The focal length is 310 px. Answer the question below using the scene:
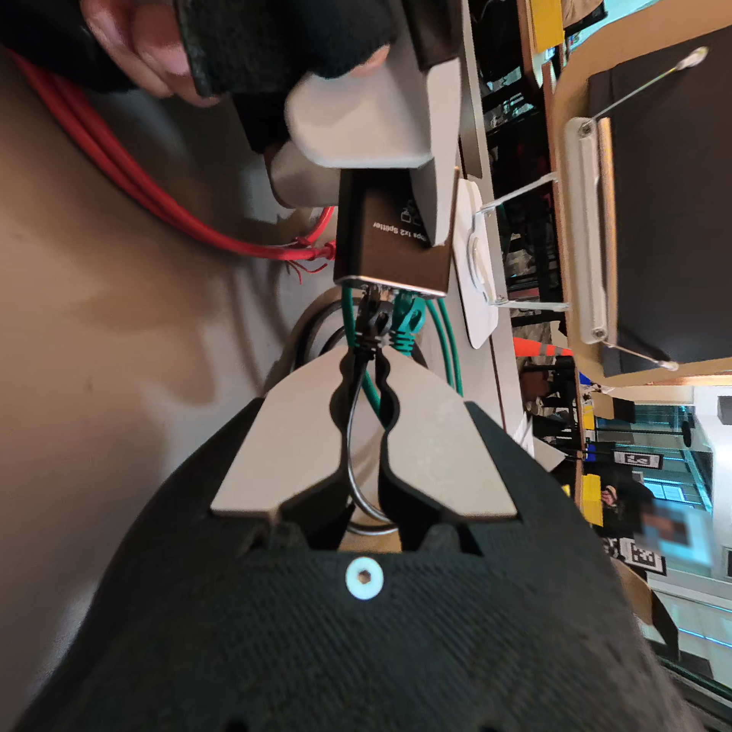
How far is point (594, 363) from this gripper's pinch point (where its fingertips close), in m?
0.330

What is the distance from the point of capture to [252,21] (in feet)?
0.260

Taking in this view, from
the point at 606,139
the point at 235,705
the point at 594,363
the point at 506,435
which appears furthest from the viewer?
the point at 594,363

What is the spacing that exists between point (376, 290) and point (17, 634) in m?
0.156

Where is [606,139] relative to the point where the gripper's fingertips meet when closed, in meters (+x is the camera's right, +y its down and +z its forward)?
(0.216, -0.196, 0.129)

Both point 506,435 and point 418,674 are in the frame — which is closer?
point 418,674

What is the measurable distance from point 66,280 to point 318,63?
104mm

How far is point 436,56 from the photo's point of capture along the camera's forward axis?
0.094 metres

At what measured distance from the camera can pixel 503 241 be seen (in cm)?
334.0

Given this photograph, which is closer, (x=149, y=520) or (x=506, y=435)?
(x=149, y=520)

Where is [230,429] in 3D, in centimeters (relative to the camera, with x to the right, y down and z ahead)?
(-3.7, 1.7, 8.4)

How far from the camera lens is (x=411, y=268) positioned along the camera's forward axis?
0.130 m

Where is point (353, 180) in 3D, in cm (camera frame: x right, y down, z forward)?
(-0.5, -7.3, 12.0)

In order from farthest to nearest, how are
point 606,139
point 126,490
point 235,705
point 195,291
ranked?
point 606,139 → point 195,291 → point 126,490 → point 235,705

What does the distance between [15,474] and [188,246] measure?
0.097 m

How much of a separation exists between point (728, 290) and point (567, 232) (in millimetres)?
163

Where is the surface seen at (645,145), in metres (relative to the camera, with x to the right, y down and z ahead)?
(0.250, -0.198, 0.275)

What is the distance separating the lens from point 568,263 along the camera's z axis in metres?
0.326

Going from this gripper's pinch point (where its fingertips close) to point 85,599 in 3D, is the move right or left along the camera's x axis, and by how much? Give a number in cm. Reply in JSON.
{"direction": "left", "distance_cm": 9.1}

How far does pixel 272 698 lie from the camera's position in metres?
0.039

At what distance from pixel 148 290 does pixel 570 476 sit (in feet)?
9.195

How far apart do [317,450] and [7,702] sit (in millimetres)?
115

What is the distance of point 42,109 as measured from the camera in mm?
98

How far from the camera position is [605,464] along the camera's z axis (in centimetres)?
259.2

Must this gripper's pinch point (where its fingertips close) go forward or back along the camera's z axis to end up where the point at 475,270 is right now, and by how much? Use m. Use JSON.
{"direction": "forward", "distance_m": 0.284}

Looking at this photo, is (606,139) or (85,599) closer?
(85,599)

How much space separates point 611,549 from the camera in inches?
95.10
